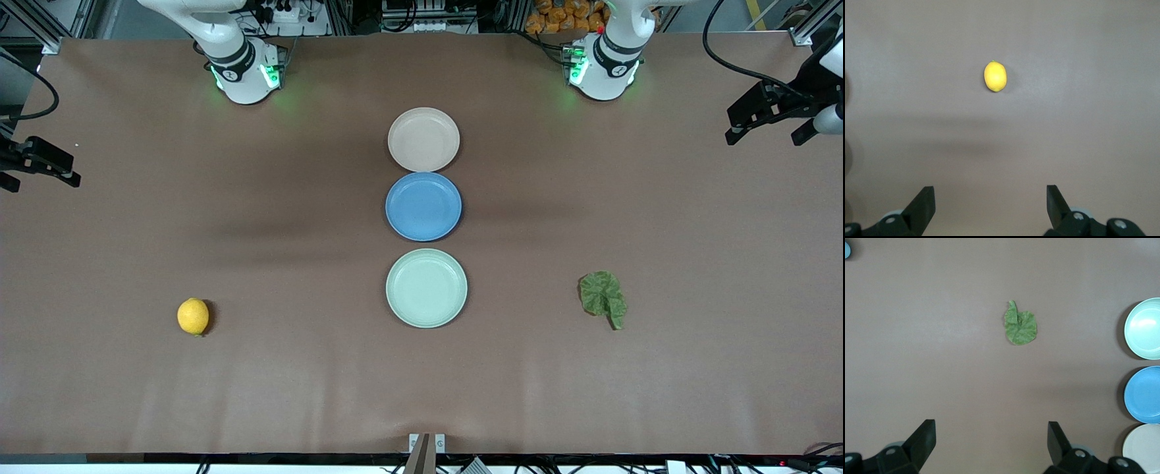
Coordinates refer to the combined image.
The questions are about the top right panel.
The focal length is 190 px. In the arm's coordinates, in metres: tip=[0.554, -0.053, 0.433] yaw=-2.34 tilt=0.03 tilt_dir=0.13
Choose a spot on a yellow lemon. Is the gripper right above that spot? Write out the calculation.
Yellow lemon: at (995, 76)
Where the gripper would land: (1001, 124)
Error right in the image ≈ -0.015 m
Error up in the image ≈ 0.140 m
Image right, in the arm's axes = (cos(yaw), sin(yaw)) = (cos(-2.34), sin(-2.34)) = (-0.696, -0.718)
Image up, in the arm's axes = (-sin(yaw), cos(yaw)) = (0.718, -0.696)
Move = error right × image right + error up × image up = -0.015 × (-0.696, -0.718) + 0.140 × (0.718, -0.696) = (0.111, -0.087) m
New position = tip + move = (0.554, -0.053) + (0.111, -0.087) = (0.665, -0.140) m
Length of the move = √(0.111² + (-0.087)²) = 0.141 m
Lined up (within 0.02 m)? 0.141 ≥ 0.02, so no
